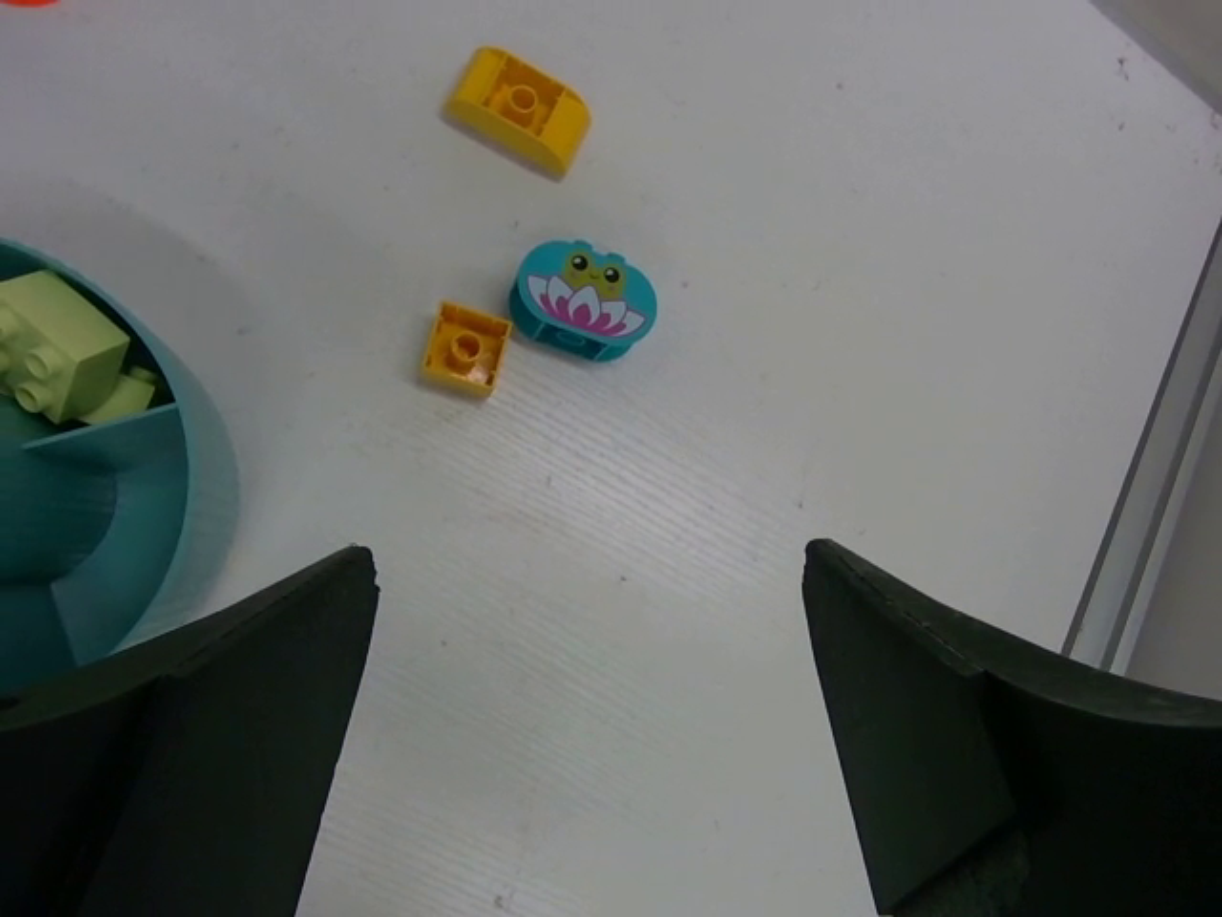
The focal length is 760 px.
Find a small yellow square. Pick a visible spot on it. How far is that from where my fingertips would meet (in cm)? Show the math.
Where the fingertips would meet: at (588, 561), depth: about 14.9 cm
Small yellow square: at (464, 352), depth: about 33.0 cm
Forward = object depth - fingertip depth = 33.0 - 14.9 = 18.1 cm
Right of the fingertips: about -6.0 cm
Down from the fingertips: about -6.8 cm
Total distance = sqrt(forward^2 + right^2 + down^2) = sqrt(18.1^2 + (-6.0)^2 + (-6.8)^2) = 20.2 cm
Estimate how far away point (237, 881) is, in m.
0.094
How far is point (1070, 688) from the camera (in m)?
0.075
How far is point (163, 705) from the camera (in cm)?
7.9
